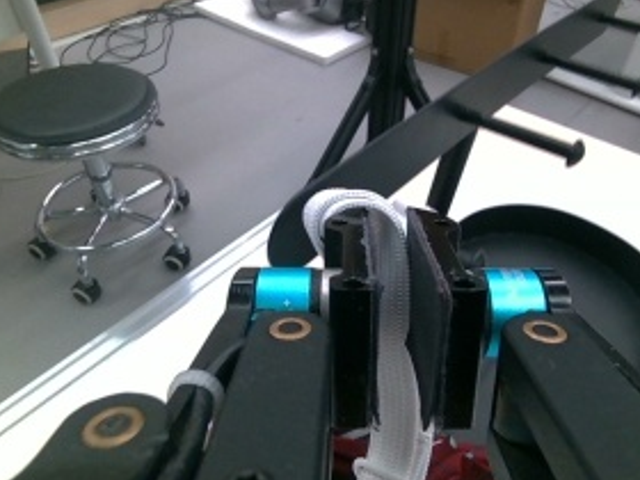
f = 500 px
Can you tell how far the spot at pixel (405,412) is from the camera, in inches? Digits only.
3.7
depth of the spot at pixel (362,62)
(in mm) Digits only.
2009
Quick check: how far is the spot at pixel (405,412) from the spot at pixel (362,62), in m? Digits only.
2.065
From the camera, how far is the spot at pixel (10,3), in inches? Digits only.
58.0
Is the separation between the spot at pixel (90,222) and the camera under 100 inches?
yes
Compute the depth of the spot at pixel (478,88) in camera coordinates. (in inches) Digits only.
6.9
